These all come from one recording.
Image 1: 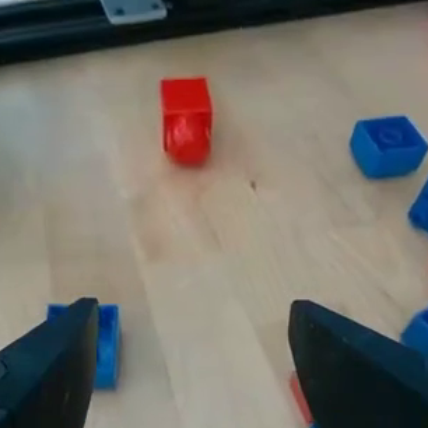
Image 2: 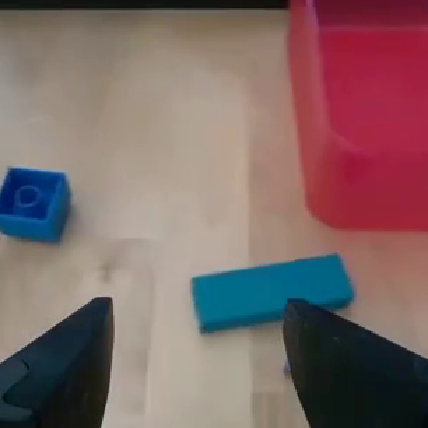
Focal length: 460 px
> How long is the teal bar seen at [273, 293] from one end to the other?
about 0.073 metres
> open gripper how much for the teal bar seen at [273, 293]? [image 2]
about 0.026 metres
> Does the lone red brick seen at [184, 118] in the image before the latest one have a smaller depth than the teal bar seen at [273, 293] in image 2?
no
